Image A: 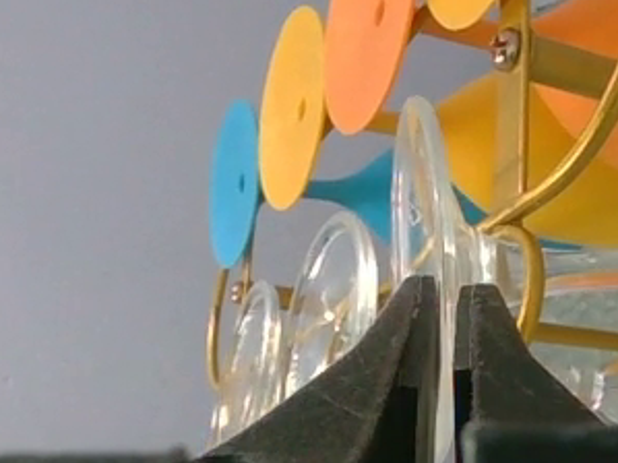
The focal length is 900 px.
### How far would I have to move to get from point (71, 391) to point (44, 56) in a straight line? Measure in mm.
276 millimetres.

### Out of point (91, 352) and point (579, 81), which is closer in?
Point (579, 81).

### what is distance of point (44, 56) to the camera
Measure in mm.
789 millimetres.

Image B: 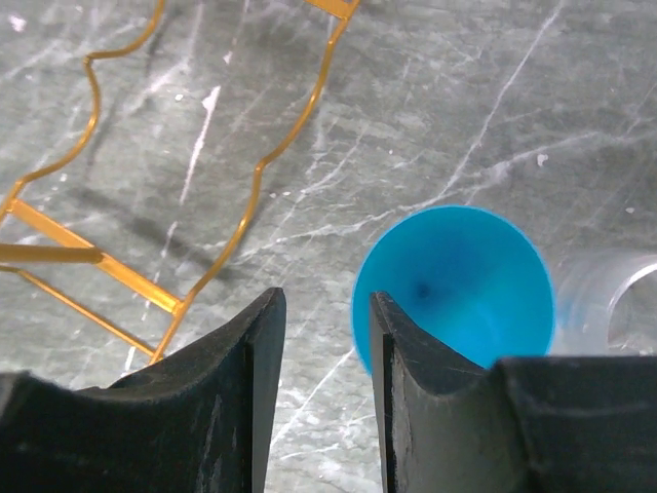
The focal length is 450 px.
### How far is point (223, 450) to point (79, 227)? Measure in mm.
341 millimetres.

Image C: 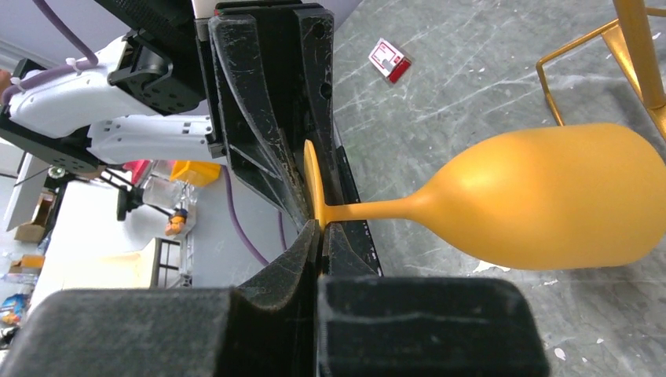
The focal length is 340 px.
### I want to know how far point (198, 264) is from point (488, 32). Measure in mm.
715 millimetres.

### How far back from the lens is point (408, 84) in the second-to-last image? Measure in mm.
343 millimetres.

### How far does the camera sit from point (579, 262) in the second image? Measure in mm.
328 millimetres.

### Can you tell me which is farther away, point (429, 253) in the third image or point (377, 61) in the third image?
Point (377, 61) in the third image.

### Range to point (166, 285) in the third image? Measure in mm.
2275 millimetres.

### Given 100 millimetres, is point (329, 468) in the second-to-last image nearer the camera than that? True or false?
False.

